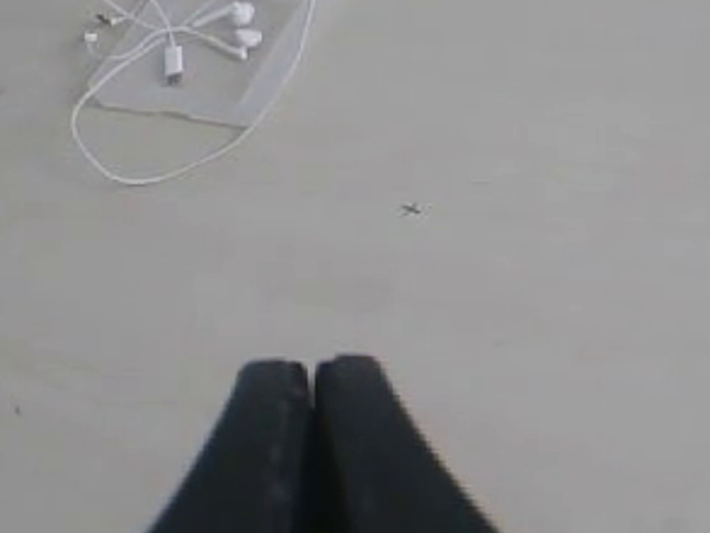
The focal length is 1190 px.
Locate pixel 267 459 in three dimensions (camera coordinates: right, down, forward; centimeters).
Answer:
(-0.7, 1.5, 9.7)

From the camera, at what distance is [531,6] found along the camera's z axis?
595mm

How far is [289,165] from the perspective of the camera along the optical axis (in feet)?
1.934

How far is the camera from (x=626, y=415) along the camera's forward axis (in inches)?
17.99

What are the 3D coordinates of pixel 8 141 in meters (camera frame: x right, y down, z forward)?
(-0.200, -0.071, 0.679)

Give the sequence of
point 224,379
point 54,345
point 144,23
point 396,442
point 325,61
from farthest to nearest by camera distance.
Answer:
point 144,23
point 325,61
point 54,345
point 224,379
point 396,442

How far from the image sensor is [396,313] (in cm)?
51.7

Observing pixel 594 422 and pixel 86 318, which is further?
pixel 86 318

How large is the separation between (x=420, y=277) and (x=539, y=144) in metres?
0.084

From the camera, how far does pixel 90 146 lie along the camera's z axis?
0.651 m

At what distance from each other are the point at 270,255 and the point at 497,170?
11.3 cm

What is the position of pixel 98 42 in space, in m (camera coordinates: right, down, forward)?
(-0.155, -0.134, 0.702)

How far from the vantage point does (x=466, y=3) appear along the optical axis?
61.2 cm

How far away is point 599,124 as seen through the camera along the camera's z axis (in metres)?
0.538

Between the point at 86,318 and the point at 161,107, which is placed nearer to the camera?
the point at 86,318

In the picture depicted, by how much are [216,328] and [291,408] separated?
445 mm

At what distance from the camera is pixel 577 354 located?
18.78 inches

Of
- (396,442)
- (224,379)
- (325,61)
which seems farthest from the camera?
(325,61)

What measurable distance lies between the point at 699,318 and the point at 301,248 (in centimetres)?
18.0

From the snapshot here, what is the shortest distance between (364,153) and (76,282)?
0.517 ft

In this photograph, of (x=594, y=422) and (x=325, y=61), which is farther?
(x=325, y=61)

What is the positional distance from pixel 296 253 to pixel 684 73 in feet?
0.633

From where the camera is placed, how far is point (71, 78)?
0.693m
